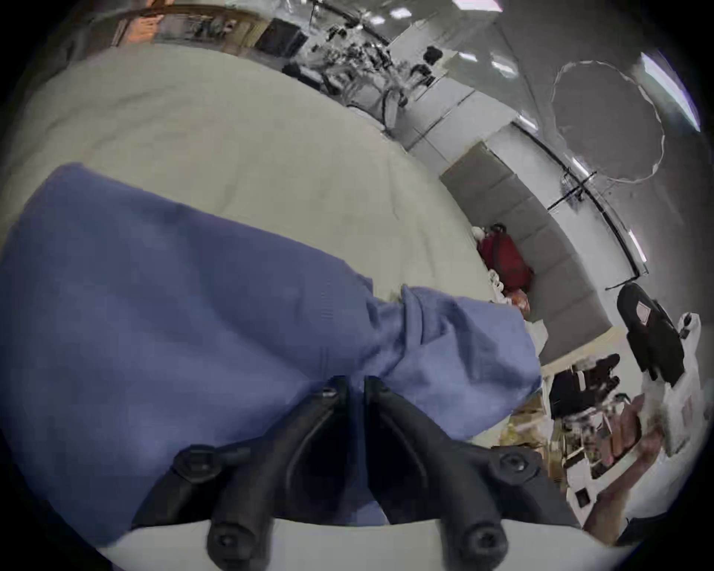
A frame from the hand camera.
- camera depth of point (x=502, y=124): 164.4 cm
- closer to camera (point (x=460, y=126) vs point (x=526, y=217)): point (x=526, y=217)
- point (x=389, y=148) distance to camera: 59.5 cm
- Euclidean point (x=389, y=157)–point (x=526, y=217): 65.1 cm
